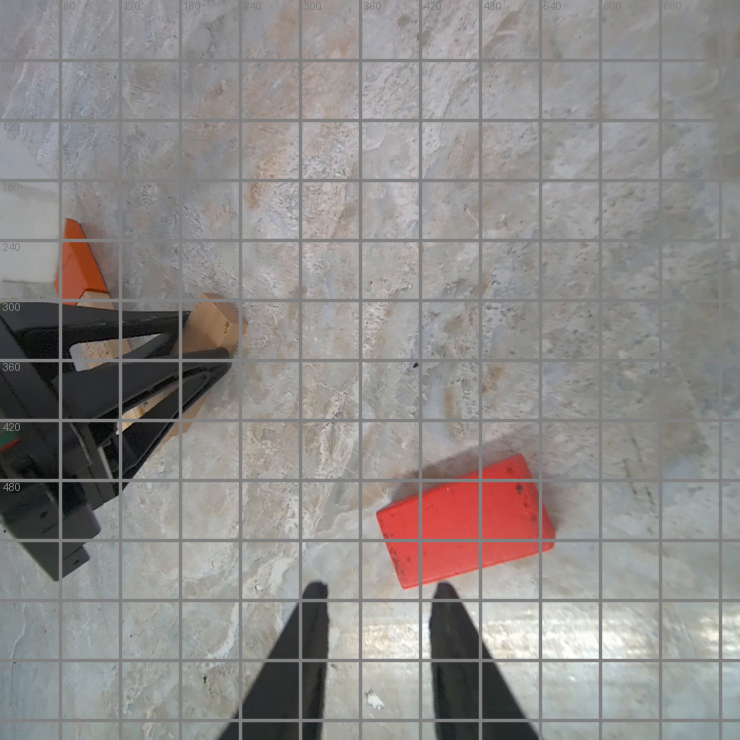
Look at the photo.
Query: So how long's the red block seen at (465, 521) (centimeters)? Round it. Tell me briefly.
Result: It's 6 cm long.
